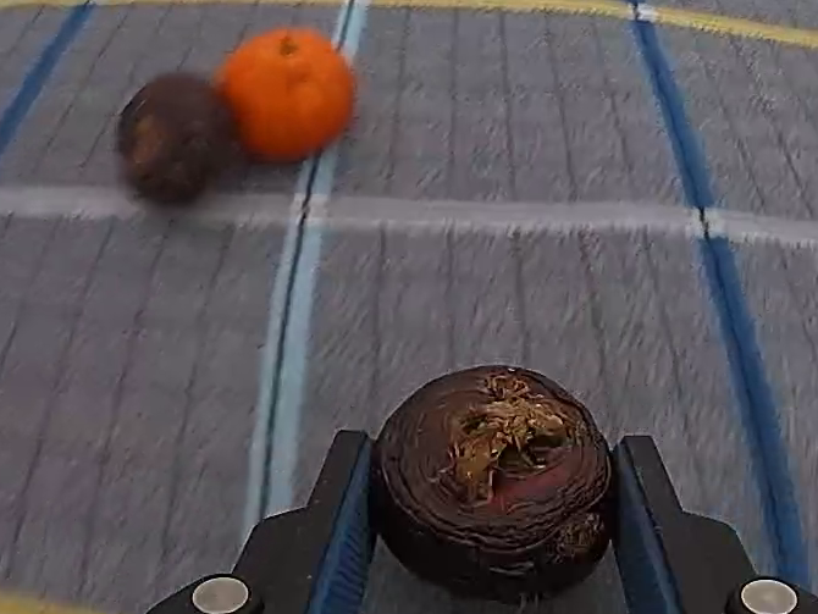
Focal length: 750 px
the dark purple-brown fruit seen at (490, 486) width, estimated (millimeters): 34
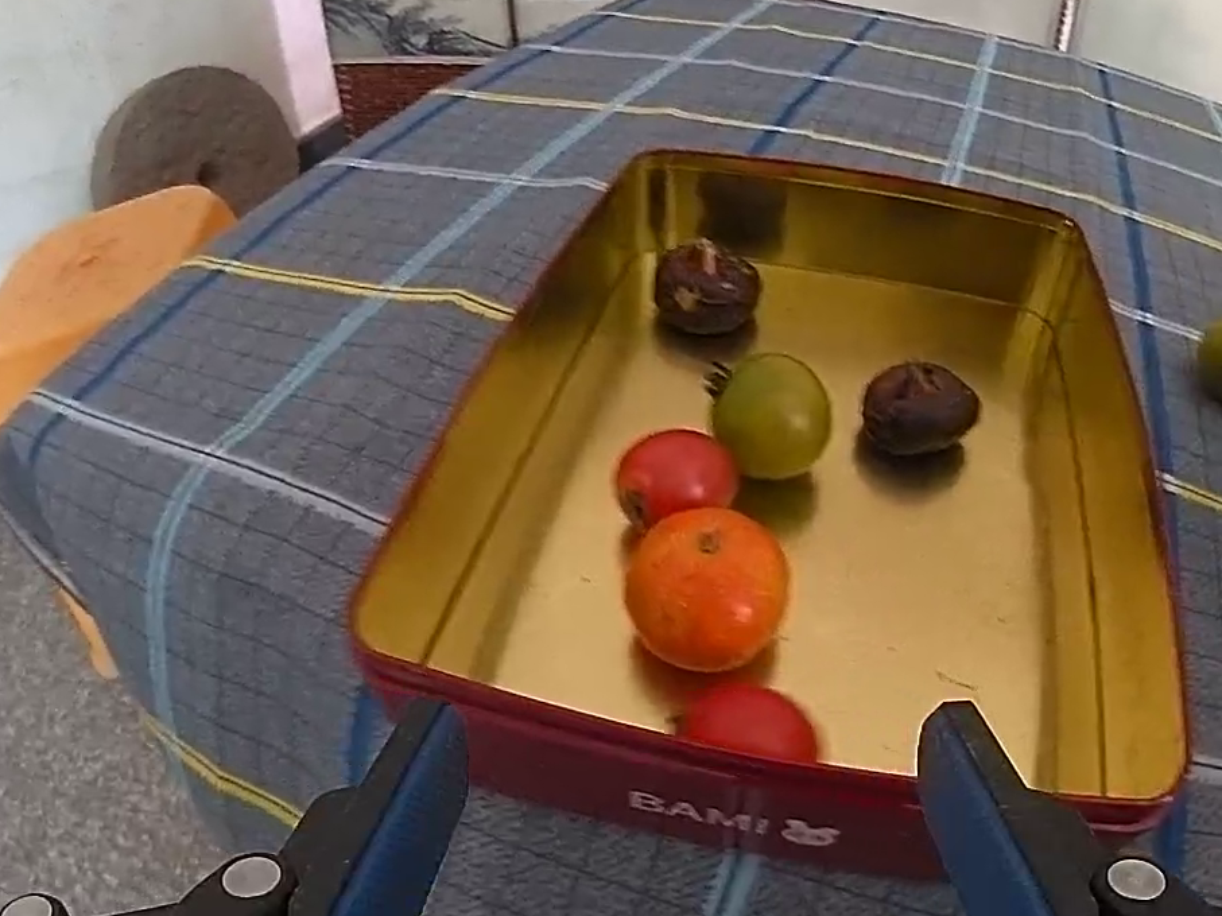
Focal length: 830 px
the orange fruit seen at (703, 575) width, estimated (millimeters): 38
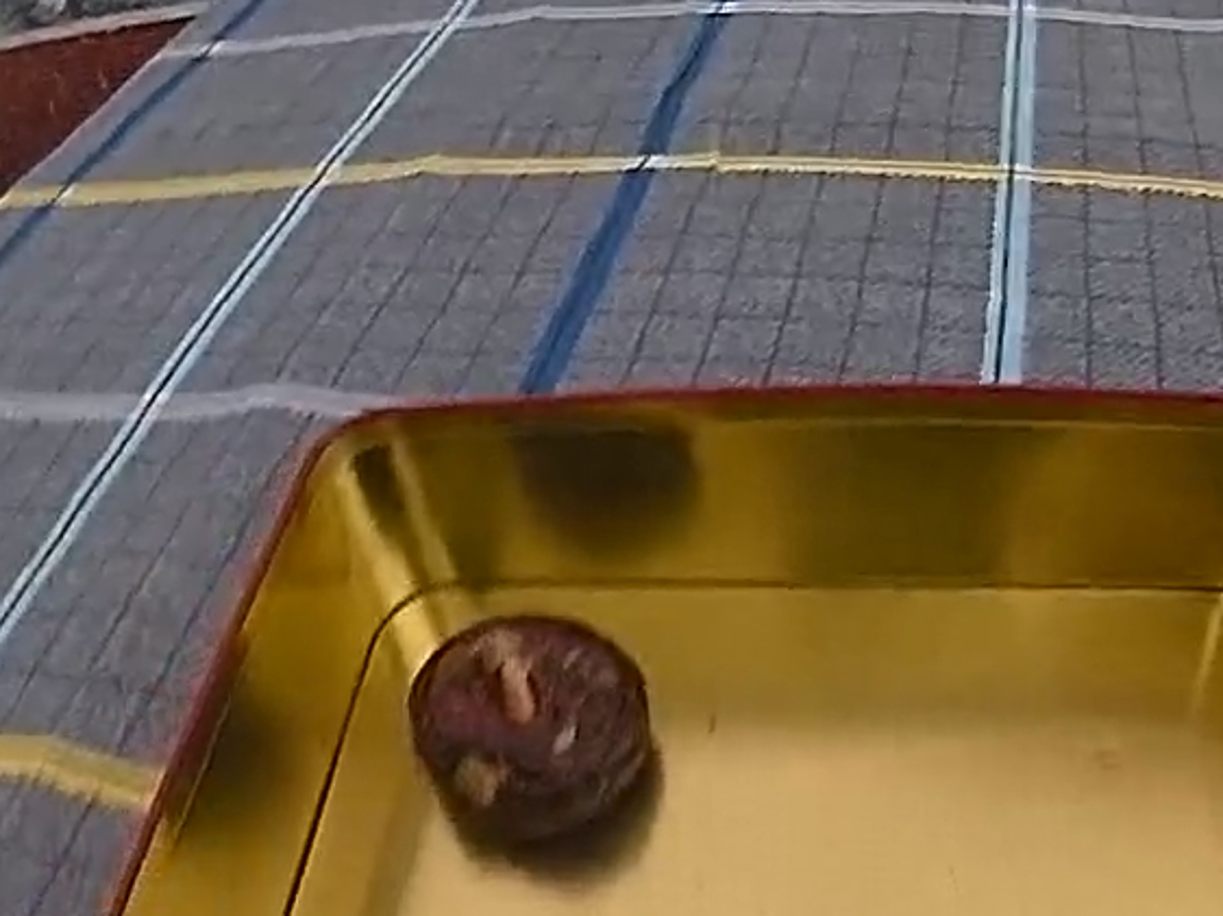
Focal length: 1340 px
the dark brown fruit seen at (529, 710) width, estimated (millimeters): 38
